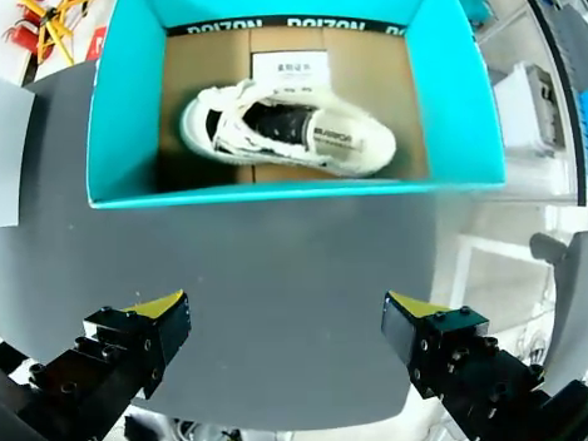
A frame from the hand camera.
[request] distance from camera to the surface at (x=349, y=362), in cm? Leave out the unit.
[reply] 36.9
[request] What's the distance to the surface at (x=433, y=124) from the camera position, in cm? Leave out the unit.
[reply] 30.9
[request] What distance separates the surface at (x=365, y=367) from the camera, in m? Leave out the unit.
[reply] 0.371
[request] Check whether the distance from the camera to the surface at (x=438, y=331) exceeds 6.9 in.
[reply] No
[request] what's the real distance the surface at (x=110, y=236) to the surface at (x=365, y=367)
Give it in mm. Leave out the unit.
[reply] 454
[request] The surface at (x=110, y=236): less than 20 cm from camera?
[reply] No
